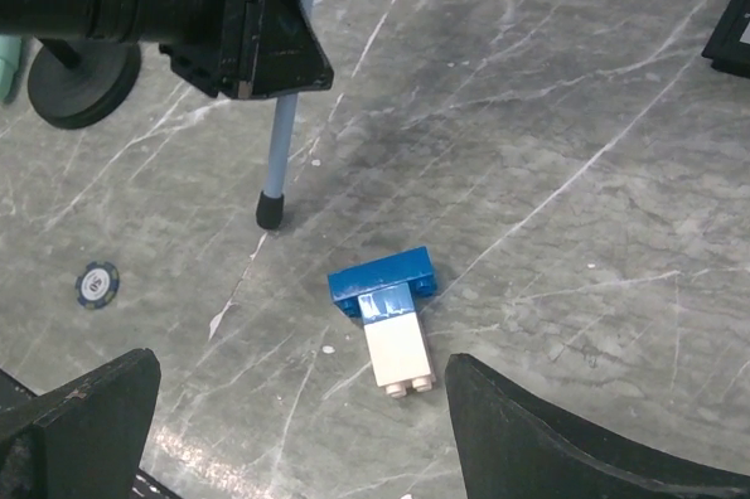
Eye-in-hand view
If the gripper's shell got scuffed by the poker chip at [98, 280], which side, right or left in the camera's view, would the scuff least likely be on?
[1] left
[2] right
[2]

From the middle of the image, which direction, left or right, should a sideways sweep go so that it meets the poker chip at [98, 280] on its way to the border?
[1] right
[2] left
[2]

